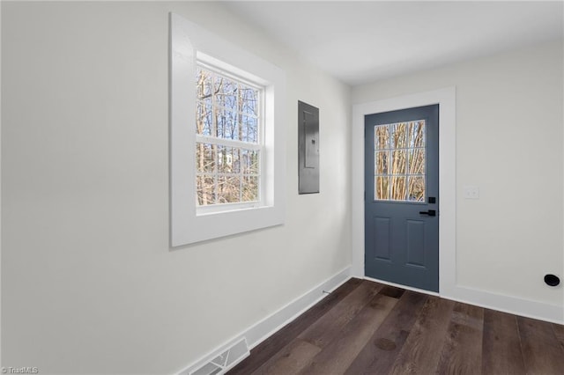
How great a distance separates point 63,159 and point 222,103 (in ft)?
3.60

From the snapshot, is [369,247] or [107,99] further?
[369,247]

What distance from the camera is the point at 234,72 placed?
6.59ft

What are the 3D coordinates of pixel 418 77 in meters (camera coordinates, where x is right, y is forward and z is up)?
(1.48, 2.98, 1.20)

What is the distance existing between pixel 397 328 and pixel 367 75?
256 cm

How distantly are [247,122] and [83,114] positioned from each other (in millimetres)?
1157

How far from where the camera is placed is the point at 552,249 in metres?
2.36

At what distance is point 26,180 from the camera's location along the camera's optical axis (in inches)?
42.9

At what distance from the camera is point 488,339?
2107 mm

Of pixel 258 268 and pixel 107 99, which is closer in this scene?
pixel 107 99

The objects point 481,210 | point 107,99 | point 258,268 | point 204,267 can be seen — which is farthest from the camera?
point 481,210

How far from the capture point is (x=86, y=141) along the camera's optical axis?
1.24 m

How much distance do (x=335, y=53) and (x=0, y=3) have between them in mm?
2235

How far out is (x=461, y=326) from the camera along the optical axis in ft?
7.54

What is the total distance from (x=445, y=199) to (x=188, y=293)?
2603 mm

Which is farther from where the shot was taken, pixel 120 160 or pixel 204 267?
pixel 204 267

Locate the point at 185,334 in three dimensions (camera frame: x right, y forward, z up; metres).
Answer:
(-0.58, 1.65, -0.88)

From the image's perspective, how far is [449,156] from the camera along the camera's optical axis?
9.21ft

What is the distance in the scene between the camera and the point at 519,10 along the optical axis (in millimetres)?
1902

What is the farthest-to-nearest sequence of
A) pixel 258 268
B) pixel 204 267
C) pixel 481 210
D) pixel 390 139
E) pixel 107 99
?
pixel 390 139 > pixel 481 210 > pixel 258 268 > pixel 204 267 > pixel 107 99

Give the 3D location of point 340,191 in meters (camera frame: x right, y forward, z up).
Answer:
(0.70, 3.27, -0.05)

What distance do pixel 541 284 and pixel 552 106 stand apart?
5.06 feet

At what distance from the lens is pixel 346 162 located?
11.1 feet
